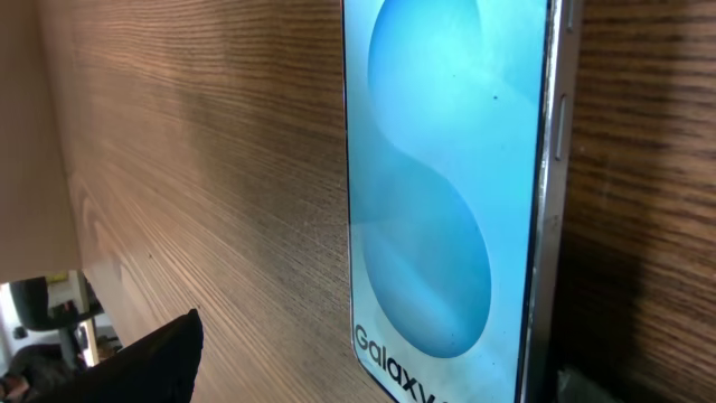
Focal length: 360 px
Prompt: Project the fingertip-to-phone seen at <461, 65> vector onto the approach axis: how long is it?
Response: 0.015m.

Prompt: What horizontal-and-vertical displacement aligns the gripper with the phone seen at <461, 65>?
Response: 0.024m to the right, 0.065m up.

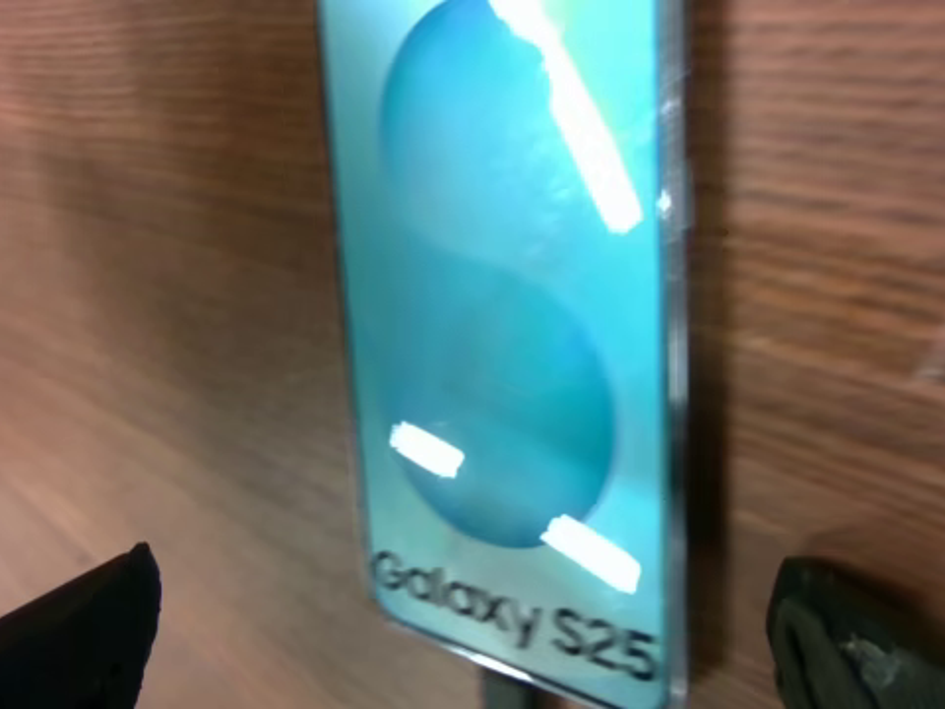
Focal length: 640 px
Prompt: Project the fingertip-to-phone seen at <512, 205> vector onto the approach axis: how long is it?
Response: 0.032m.

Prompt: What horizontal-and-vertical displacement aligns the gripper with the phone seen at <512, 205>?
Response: 0.008m to the right, 0.050m up.

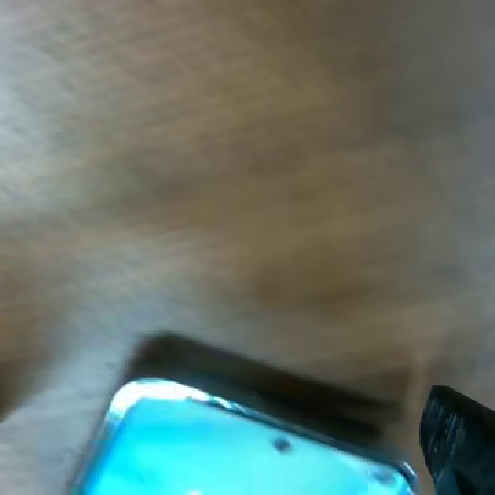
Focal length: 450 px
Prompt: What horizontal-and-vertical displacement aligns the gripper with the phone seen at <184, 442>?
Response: 0.006m to the left, 0.012m down.

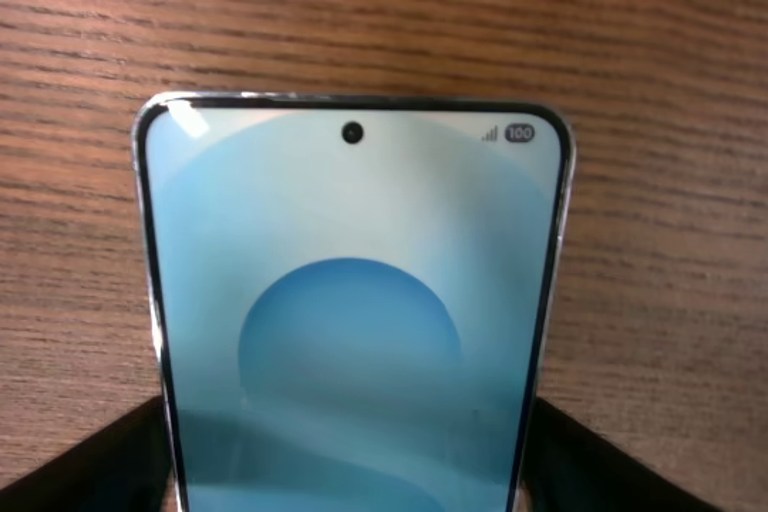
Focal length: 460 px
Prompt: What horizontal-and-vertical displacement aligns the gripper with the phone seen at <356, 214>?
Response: 0.001m to the right, 0.045m up.

